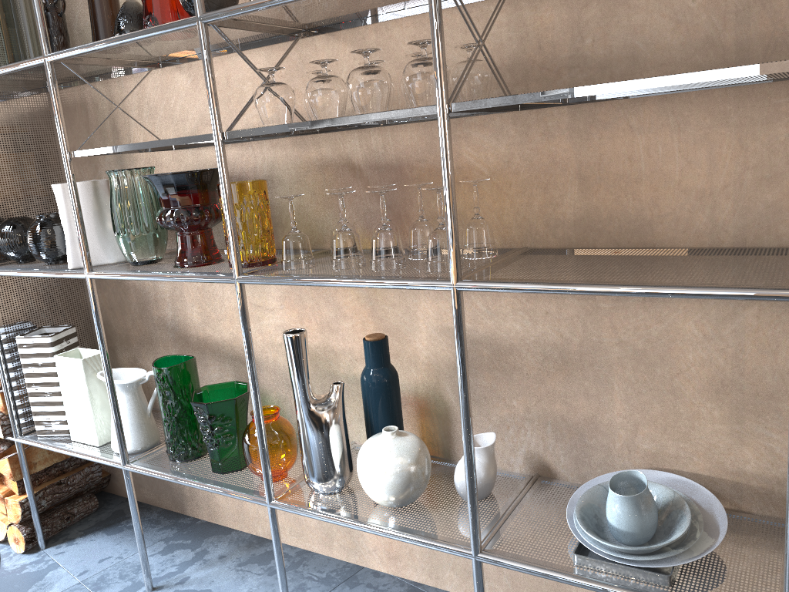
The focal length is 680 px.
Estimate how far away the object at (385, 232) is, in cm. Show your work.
Endpoints: (383, 185), (389, 275)
Actual size: about 19.3 cm
Size in the image = sqrt((389 - 383)^2 + (275 - 185)^2) = 90 px
Depth = focal length * actual size / size in the image = 680 * 19.3 / 90 = 145.8 cm
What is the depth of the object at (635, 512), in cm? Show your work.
Endpoints: (632, 470), (632, 546)
Actual size: about 15.1 cm
Size in the image = 546 - 470 = 76 px
Depth = focal length * actual size / size in the image = 680 * 15.1 / 76 = 135.1 cm
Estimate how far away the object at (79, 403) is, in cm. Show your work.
Endpoints: (76, 347), (96, 446)
Actual size: about 32.4 cm
Size in the image = sqrt((96 - 76)^2 + (446 - 347)^2) = 101 px
Depth = focal length * actual size / size in the image = 680 * 32.4 / 101 = 218.1 cm
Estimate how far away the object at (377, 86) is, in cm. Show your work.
Endpoints: (374, 60), (374, 112)
Actual size: about 12.1 cm
Size in the image = 112 - 60 = 52 px
Depth = focal length * actual size / size in the image = 680 * 12.1 / 52 = 158.2 cm
